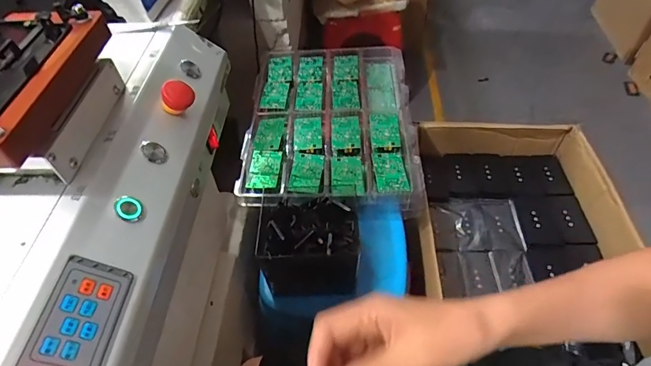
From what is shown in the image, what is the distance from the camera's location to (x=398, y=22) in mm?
1286

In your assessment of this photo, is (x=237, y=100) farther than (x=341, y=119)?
Yes

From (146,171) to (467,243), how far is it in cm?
77.9

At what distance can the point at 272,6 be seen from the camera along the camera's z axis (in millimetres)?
1023

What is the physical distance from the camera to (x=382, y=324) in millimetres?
290

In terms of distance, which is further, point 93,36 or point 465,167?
point 465,167

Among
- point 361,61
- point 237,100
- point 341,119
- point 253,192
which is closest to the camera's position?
point 253,192

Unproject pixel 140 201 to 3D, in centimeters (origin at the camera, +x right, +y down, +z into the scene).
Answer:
(-14.5, 1.4, 32.3)

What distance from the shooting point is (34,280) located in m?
0.257

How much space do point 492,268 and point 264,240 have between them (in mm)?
524

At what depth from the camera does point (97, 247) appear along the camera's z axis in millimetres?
286

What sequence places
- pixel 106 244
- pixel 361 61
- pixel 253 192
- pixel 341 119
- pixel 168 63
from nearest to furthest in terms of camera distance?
1. pixel 106 244
2. pixel 168 63
3. pixel 253 192
4. pixel 341 119
5. pixel 361 61

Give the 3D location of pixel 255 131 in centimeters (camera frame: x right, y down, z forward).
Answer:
(-15.2, -11.1, 89.5)

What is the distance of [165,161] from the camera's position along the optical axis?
35.3 cm

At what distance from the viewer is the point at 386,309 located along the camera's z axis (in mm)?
299

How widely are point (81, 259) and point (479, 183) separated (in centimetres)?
91.8

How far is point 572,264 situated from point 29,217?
37.80 inches

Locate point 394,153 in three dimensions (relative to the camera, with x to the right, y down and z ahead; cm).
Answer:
(14.0, -5.9, 83.1)

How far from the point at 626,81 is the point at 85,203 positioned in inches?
71.95

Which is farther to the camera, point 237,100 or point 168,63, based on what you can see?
point 237,100

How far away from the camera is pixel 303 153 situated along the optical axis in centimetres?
83.2

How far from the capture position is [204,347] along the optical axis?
1.883ft

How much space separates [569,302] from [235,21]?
983 mm
